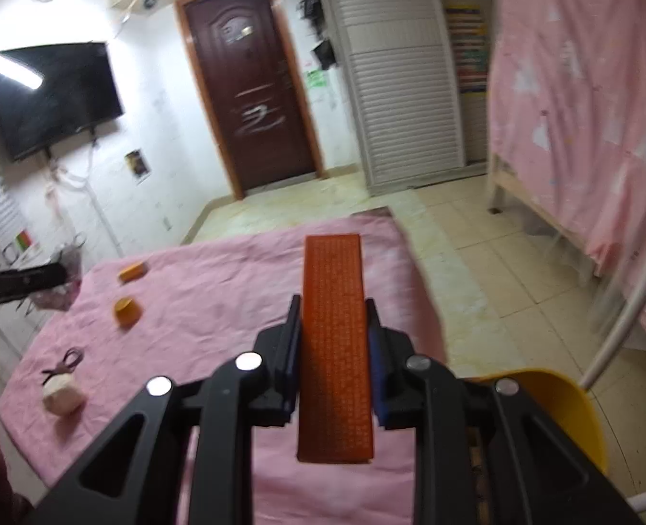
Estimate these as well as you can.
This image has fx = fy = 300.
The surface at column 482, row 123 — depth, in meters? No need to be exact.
Somewhere near 1.83 m.

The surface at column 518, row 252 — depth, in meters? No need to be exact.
Somewhere near 1.27 m.

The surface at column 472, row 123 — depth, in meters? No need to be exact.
Somewhere near 1.83 m.

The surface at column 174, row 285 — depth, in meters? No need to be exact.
Somewhere near 0.35 m.

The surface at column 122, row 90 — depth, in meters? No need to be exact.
Somewhere near 1.43 m.

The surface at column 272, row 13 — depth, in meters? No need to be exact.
Somewhere near 1.85 m.

